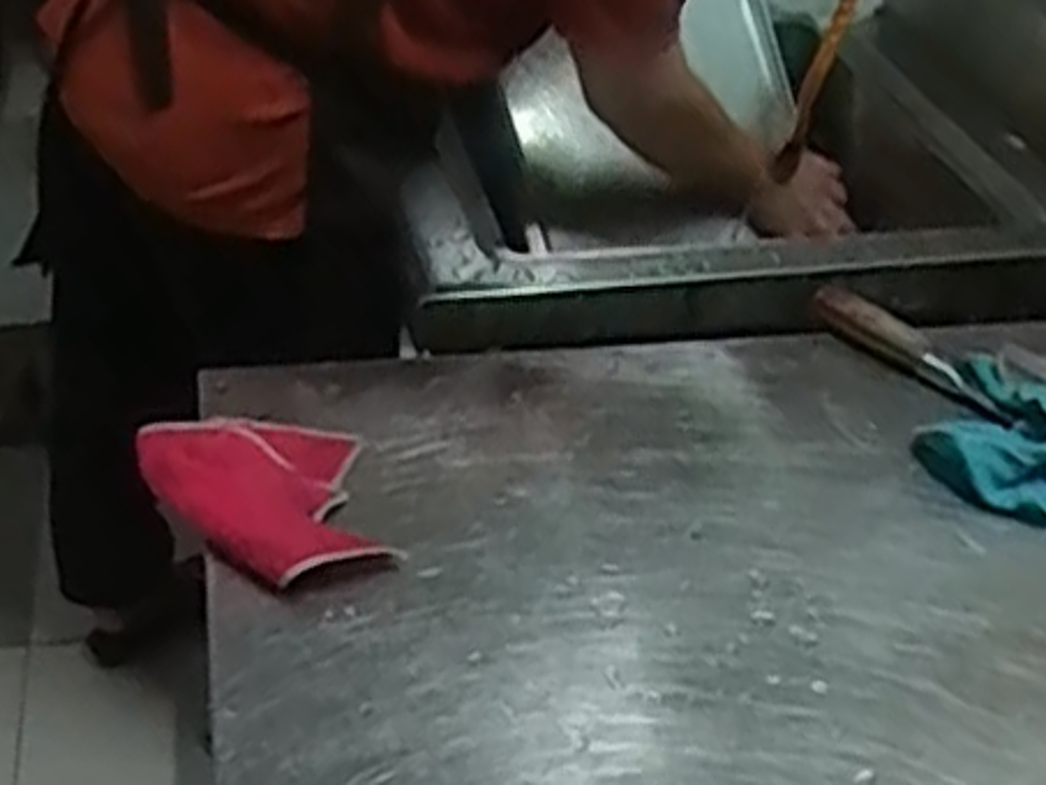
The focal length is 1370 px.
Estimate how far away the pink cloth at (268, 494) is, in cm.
81.2
